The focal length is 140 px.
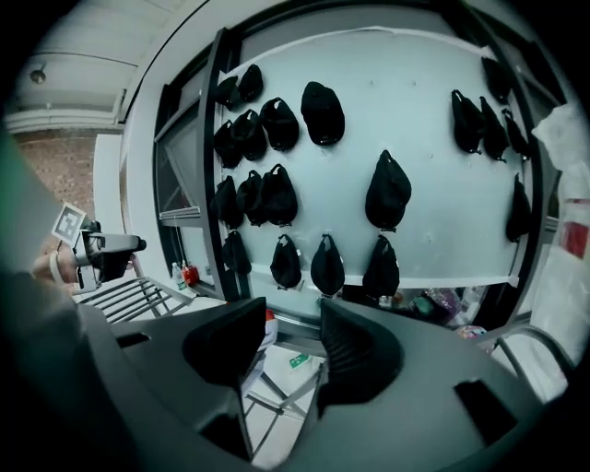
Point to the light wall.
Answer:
(433,120)

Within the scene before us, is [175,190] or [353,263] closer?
[353,263]

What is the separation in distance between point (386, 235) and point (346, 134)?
1.379 feet

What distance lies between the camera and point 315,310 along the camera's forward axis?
27.65 inches

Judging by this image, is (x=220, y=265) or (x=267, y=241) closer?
(x=267, y=241)

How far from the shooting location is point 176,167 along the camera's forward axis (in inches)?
44.51

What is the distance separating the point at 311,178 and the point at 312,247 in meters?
0.297

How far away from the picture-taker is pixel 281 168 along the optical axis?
556 millimetres

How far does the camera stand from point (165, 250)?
3.787 ft

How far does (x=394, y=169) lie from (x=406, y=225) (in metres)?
0.227

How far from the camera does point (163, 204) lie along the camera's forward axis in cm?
108.5

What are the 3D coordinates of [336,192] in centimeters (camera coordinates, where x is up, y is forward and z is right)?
(15.4, 52.1, 17.8)

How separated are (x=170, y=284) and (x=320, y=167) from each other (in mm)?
1734

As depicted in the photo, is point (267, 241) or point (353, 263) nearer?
point (353, 263)

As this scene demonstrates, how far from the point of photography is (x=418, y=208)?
407mm

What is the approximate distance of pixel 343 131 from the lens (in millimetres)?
447

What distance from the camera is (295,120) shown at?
1.559 ft

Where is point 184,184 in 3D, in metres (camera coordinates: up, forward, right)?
(0.490, 1.221, -1.122)
